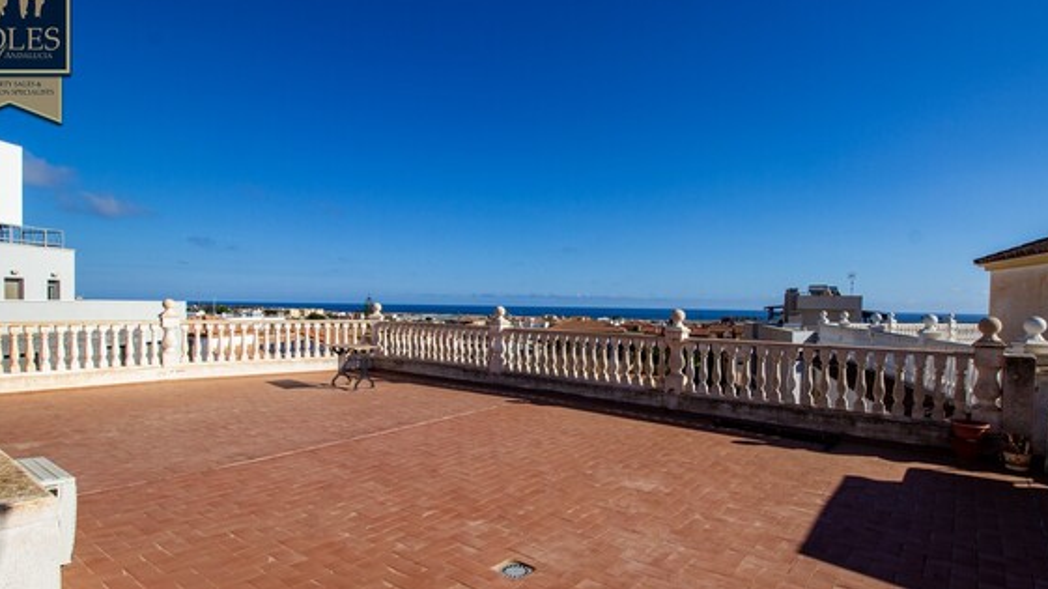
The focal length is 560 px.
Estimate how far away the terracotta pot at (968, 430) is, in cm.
583.2
